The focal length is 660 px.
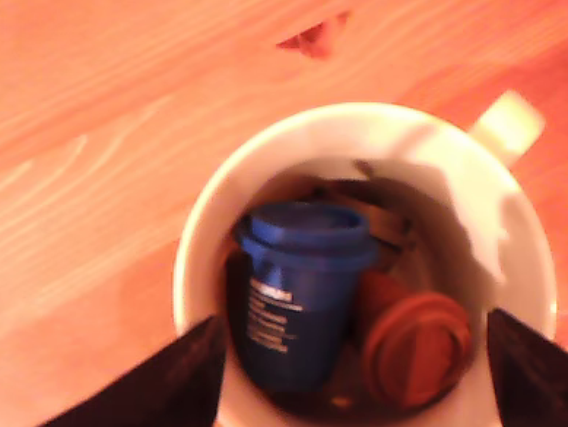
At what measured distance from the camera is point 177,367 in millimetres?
107

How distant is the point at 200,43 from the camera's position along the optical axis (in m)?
0.23

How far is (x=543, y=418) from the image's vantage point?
9.7cm

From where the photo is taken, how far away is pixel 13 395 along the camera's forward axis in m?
0.22

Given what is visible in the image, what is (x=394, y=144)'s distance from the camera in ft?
0.52

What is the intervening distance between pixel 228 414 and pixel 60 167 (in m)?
0.12

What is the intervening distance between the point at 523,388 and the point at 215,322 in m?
0.06

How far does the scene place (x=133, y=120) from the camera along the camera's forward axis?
23.0 centimetres

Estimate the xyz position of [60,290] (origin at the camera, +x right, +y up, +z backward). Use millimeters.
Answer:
(-72, -25, -221)

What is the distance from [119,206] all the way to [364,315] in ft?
0.33

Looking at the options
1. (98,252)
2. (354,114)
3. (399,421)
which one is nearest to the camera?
(354,114)

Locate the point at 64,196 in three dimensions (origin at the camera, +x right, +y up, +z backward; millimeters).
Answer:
(-73, 6, -226)

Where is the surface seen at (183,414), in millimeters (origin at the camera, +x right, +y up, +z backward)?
(-16, -31, -105)

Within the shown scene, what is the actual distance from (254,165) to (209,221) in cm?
1.6

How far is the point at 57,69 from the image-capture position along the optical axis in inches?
9.17

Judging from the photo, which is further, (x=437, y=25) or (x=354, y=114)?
(x=437, y=25)

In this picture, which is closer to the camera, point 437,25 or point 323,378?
point 323,378

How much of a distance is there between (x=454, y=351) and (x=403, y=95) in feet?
0.34

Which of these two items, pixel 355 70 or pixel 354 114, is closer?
pixel 354 114

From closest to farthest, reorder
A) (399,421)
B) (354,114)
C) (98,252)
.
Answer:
1. (354,114)
2. (399,421)
3. (98,252)

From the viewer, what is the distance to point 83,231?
0.735ft

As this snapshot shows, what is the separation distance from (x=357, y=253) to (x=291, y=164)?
0.091 ft

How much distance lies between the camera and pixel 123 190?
8.90 inches
